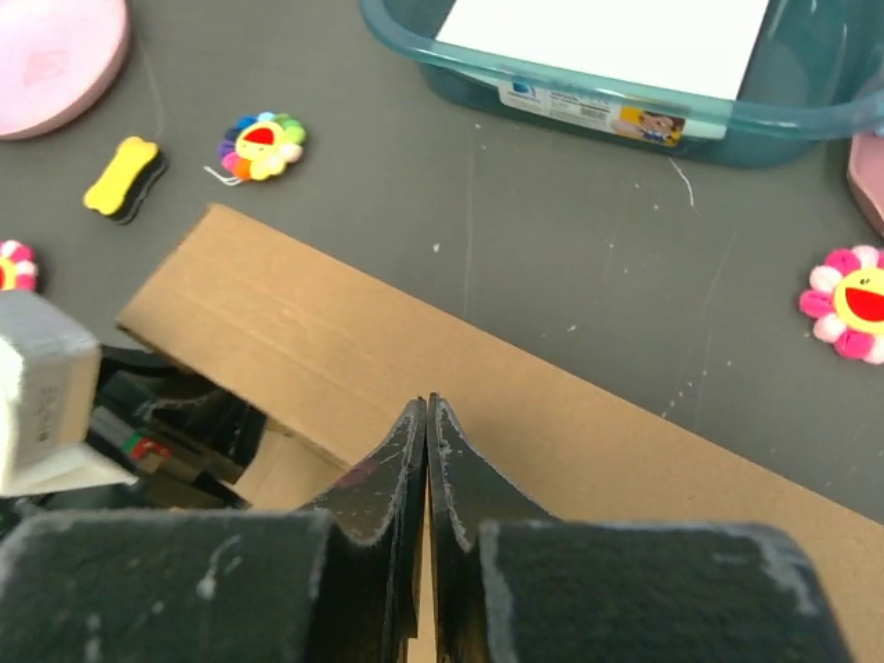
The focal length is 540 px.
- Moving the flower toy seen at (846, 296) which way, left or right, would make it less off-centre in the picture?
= left
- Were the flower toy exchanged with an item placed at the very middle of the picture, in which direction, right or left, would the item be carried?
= right
